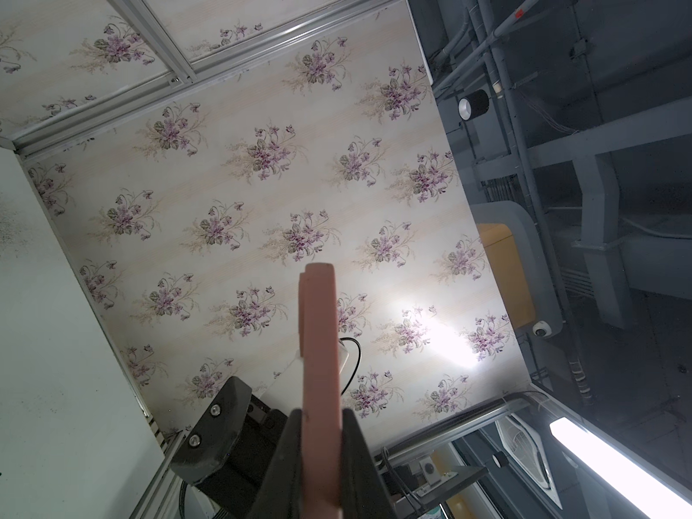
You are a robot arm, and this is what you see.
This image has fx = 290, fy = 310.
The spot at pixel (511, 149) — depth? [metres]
Around 2.379 metres.
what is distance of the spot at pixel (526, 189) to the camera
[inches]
I'd say 92.9 inches.
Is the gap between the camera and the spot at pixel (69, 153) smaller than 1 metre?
Yes
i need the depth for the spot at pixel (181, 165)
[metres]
0.675 metres or so.
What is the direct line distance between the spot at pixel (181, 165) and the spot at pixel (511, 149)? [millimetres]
Best guess: 2462 millimetres.
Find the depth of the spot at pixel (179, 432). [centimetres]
Roughly 74.9 centimetres.
